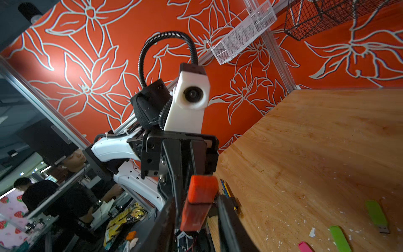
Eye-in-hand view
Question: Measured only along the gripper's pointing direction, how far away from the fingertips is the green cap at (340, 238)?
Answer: 8.8 cm

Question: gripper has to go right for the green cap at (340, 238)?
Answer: yes

